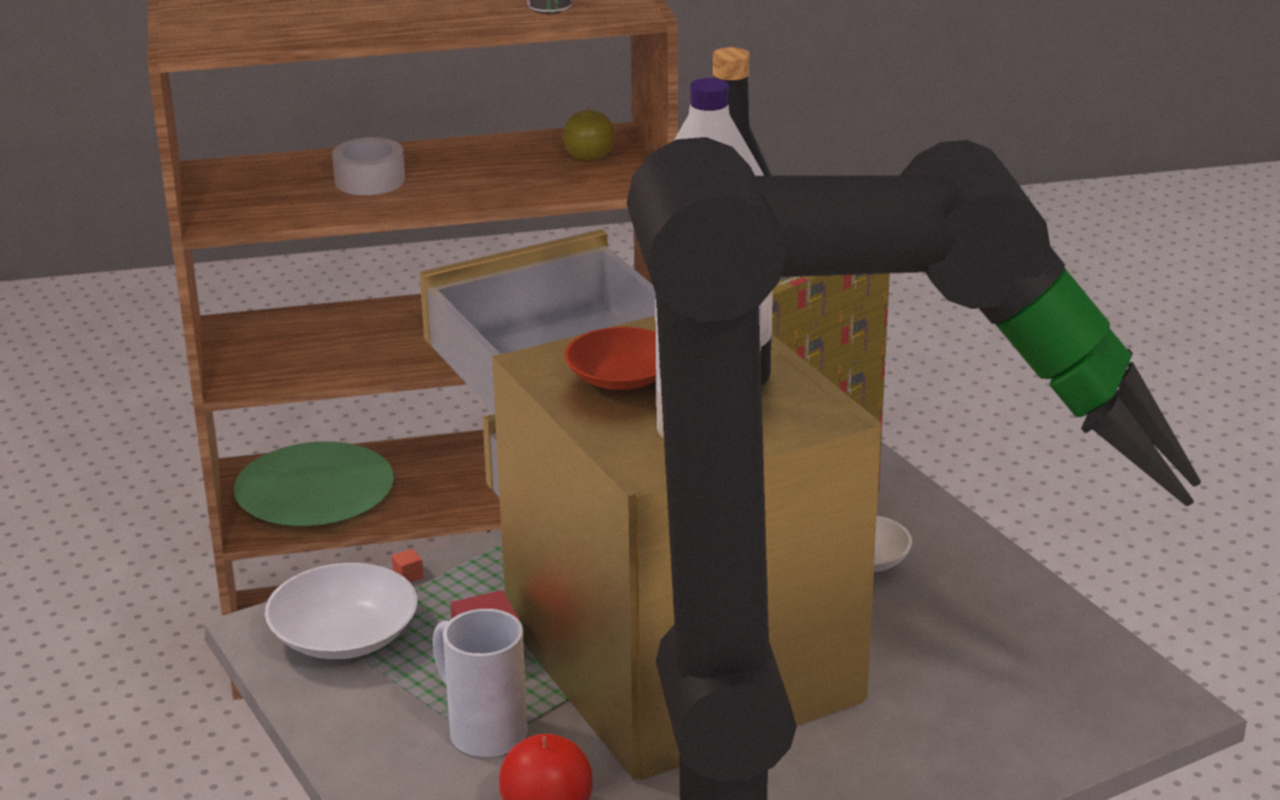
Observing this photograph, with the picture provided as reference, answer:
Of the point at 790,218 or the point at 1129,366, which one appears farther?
the point at 1129,366

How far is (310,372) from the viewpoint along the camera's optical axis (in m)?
3.282

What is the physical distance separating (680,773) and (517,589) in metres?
0.374

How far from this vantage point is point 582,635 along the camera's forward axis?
1.919 metres

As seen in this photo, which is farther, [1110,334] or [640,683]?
[640,683]

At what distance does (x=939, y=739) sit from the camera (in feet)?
6.367

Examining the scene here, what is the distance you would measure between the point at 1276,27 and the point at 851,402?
3.604 m

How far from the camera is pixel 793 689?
1933 mm

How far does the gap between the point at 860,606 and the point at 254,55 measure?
4.670ft

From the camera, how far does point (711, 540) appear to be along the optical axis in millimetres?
1580

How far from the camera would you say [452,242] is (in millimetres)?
4946

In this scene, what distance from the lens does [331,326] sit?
341.2 cm

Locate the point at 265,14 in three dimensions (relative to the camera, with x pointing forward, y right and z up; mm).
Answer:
(3097, -540, 556)

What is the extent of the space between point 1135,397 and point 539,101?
3301 millimetres

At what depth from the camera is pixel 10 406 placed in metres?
4.314

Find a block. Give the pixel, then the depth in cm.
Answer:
[408,565], 215.5 cm

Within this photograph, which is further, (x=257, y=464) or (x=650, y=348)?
(x=257, y=464)

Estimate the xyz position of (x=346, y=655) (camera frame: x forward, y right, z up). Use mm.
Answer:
(2017, -276, -240)
